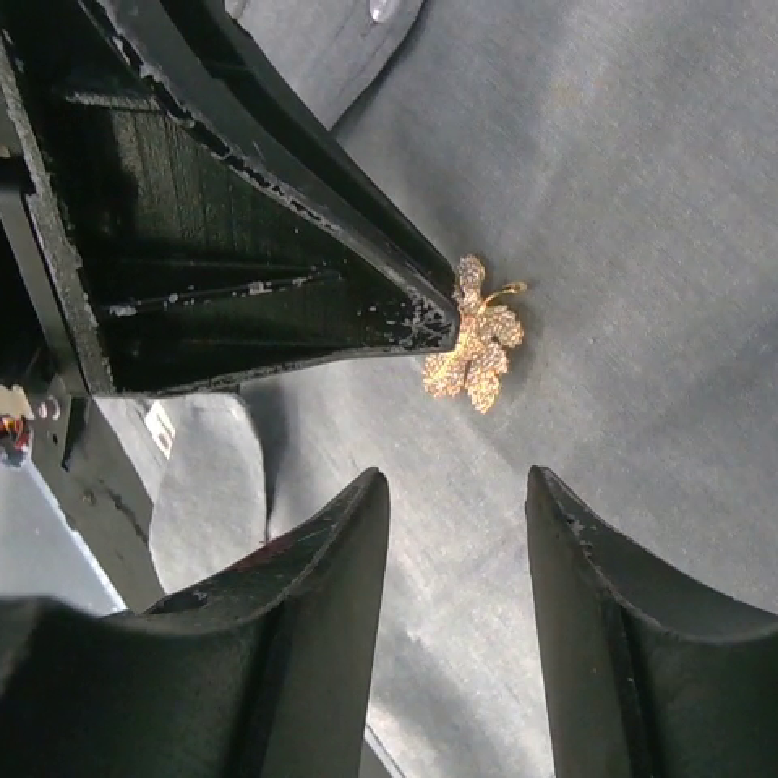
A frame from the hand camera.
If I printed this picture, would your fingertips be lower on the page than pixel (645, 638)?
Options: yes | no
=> no
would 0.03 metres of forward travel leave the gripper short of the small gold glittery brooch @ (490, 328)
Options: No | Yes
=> Yes
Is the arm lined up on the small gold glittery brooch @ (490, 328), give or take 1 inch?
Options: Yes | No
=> Yes
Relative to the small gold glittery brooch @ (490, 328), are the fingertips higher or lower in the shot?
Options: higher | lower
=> lower
